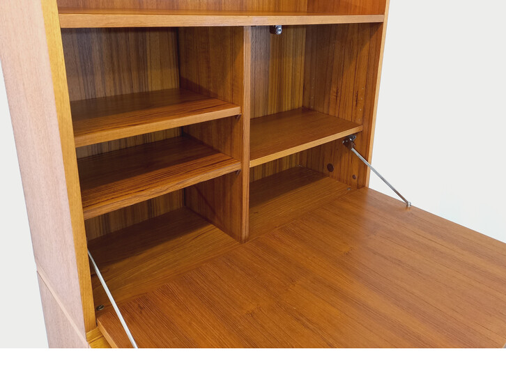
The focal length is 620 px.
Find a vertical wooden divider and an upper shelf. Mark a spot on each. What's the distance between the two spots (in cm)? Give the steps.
Vertical wooden divider: pixel (226, 136), depth: about 149.6 cm
Upper shelf: pixel (201, 19), depth: about 126.0 cm
Gap across the image: about 23.6 cm
Depth gap = 149.6 - 126.0 = 23.6 cm
Total distance = sqrt(gap across the image^2 + depth gap^2) = sqrt(23.6^2 + 23.6^2) = 33.4 cm
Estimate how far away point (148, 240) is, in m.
1.555
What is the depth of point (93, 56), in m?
1.456
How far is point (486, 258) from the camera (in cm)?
150.8
